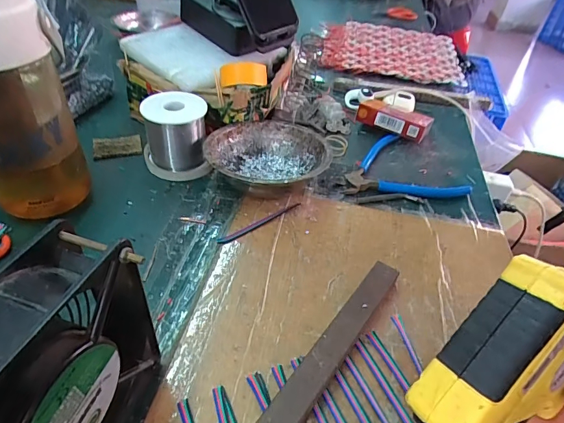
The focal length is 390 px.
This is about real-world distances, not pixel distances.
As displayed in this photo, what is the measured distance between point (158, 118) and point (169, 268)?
0.506 feet

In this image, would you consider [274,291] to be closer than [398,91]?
Yes

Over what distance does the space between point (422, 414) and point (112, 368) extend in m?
0.152

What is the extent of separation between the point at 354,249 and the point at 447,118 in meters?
0.336

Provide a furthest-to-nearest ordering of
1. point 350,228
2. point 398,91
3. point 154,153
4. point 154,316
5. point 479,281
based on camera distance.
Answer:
point 398,91 → point 154,153 → point 350,228 → point 479,281 → point 154,316

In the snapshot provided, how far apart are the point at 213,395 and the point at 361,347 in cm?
10.6

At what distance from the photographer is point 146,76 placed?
1.468 feet

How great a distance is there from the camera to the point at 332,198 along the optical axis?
1.336 ft

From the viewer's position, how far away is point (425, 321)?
0.298 metres

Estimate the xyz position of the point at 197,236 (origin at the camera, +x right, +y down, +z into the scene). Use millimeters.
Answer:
(-76, 23, 353)

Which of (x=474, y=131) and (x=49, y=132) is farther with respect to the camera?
(x=474, y=131)

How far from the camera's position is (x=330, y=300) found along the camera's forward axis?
1.008 ft

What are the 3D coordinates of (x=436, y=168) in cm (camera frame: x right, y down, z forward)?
(18.5, -5.2, 46.7)

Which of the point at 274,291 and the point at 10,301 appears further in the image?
the point at 274,291

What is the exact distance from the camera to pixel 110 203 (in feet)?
1.240

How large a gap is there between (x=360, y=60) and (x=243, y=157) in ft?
1.250

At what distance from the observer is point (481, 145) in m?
0.601

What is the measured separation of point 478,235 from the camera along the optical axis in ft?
1.250

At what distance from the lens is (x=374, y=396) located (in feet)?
0.826

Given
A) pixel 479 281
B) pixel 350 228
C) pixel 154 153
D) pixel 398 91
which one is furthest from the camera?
pixel 398 91

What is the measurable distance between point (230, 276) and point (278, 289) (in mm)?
40

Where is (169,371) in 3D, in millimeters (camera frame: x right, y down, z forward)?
(-73, 105, 255)

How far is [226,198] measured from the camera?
1.301 ft
